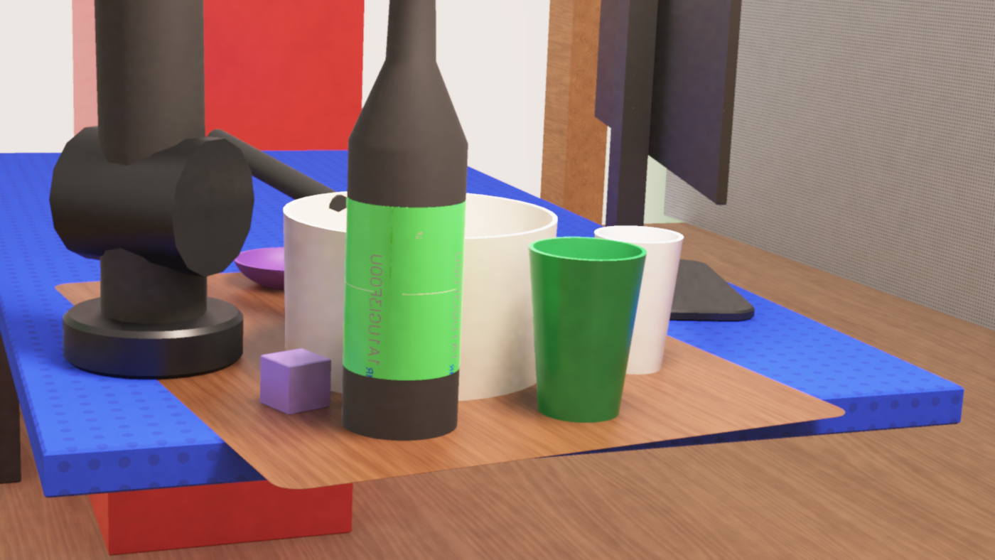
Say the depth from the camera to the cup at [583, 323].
3.4 feet
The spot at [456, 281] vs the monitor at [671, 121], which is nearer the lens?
The spot at [456, 281]
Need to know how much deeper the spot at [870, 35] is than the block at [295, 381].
13.9 feet
